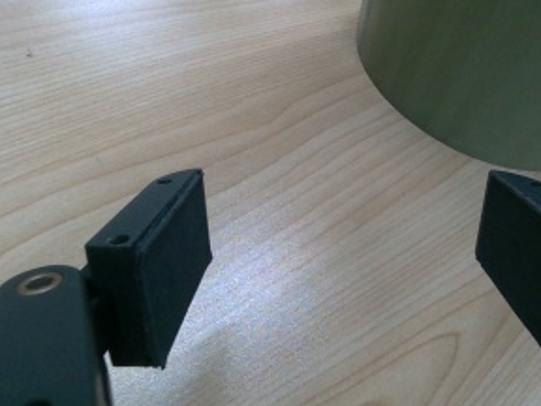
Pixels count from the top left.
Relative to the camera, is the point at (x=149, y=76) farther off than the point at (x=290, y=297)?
Yep.

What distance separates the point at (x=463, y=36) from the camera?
The depth is 15.4cm.

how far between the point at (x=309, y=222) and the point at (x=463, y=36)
9.7cm

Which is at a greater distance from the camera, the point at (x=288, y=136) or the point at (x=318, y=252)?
The point at (x=288, y=136) is further.

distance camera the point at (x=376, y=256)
About 16.0cm from the camera.

